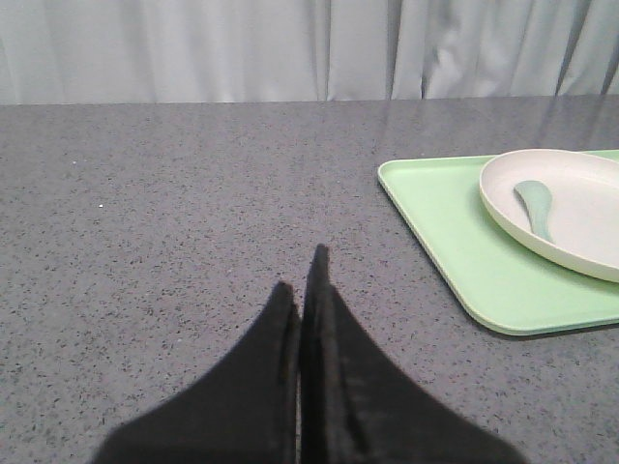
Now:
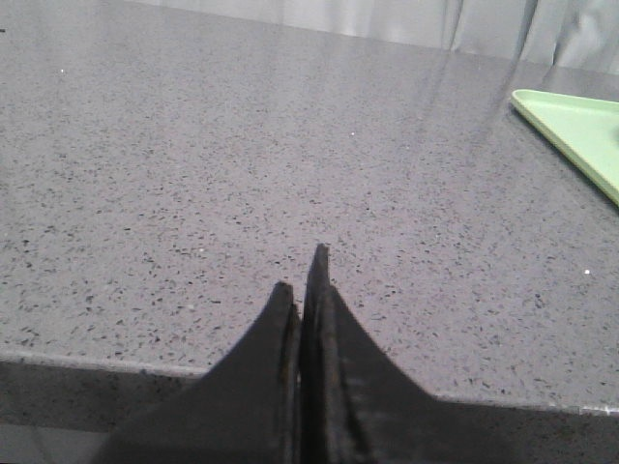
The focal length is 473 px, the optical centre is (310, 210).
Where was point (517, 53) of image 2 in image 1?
[388, 93]
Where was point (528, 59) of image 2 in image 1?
[399, 97]
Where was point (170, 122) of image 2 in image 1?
[37, 312]
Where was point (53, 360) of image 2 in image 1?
out of view
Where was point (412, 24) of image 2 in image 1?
[285, 83]
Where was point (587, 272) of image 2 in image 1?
hidden
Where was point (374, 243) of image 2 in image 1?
hidden
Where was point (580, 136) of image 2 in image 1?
[439, 212]
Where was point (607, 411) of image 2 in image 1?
out of view
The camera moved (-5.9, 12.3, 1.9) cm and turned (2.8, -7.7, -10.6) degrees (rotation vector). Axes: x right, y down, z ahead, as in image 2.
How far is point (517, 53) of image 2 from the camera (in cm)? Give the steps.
Match in image 1: (388, 93)
Lens distortion: small
Corrected for the turn = (388, 93) rotated by (-2.8, 7.7, 10.6) degrees = (473, 136)
Shift in y = 136 - 53 = 83 px
Pixels from centre = 136 - 210 = -74 px
Depth = (focal length * move down - pixels from centre * move ahead) / shift = (473 * 12.3 - (-74) * 1.9) / 83 = (5817.9 - (-140.6)) / 83 = 5958.5 / 83 = 71.8 cm
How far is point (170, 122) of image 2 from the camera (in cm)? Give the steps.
Match in image 1: (37, 312)
Lens distortion: small
Corrected for the turn = (37, 312) rotated by (-2.8, 7.7, 10.6) degrees = (99, 285)
Shift in y = 285 - 122 = 163 px
Pixels from centre = 285 - 210 = 75 px
Depth = (focal length * move down - pixels from centre * move ahead) / shift = (473 * 12.3 - 75 * 1.9) / 163 = (5817.9 - 142.5) / 163 = 5675.4 / 163 = 34.8 cm
